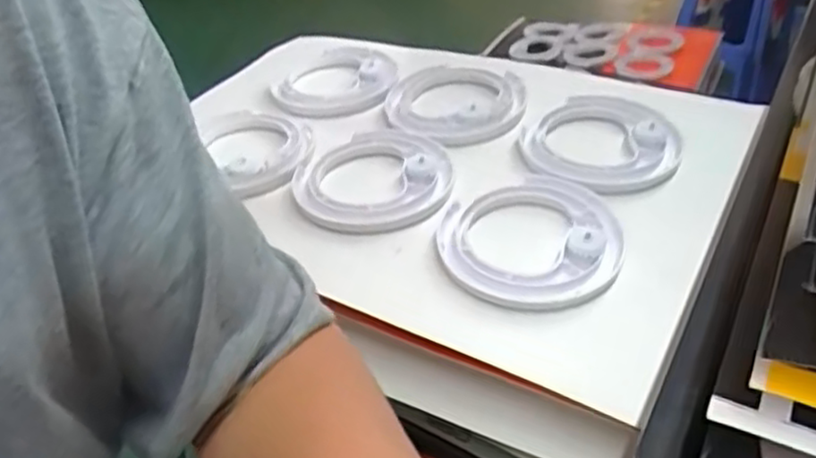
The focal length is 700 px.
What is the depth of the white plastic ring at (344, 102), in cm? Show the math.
Edges: (272, 96), (397, 66)
Physical size ≈ 13.3 cm
Size in pixels = √((397 − 272)² + (96 − 66)²) = 129 px
Depth = focal length × physical size ÷ size in pixels = 700 × 13.3 ÷ 129 = 72.2 cm
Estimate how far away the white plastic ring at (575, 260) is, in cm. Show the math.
Edges: (435, 240), (624, 240)
Physical size ≈ 14.0 cm
Size in pixels = 624 − 435 = 189 px
Depth = focal length × physical size ÷ size in pixels = 700 × 14.0 ÷ 189 = 51.9 cm
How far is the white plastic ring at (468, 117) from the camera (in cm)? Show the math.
Edges: (385, 100), (523, 112)
Physical size ≈ 13.3 cm
Size in pixels = √((523 − 385)² + (112 − 100)²) = 139 px
Depth = focal length × physical size ÷ size in pixels = 700 × 13.3 ÷ 139 = 67.0 cm
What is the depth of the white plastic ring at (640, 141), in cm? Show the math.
Edges: (525, 128), (670, 176)
Physical size ≈ 13.0 cm
Size in pixels = √((670 − 525)² + (176 − 128)²) = 153 px
Depth = focal length × physical size ÷ size in pixels = 700 × 13.0 ÷ 153 = 59.5 cm
